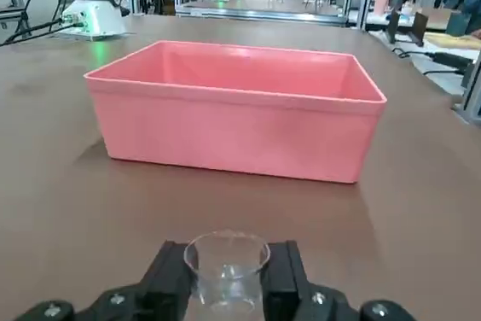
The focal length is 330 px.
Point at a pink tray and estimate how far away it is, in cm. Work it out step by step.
Location: (264, 111)
Edge pixels: (91, 93), (377, 121)
Apparent size = √((377 − 91)² + (121 − 93)²) = 287 px
True size ≈ 30.1 cm
Distance = focal length × true size ÷ apparent size = 330 × 30.1 ÷ 287 = 34.6 cm
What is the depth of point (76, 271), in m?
0.25
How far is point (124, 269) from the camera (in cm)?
25.3
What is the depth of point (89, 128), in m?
0.47
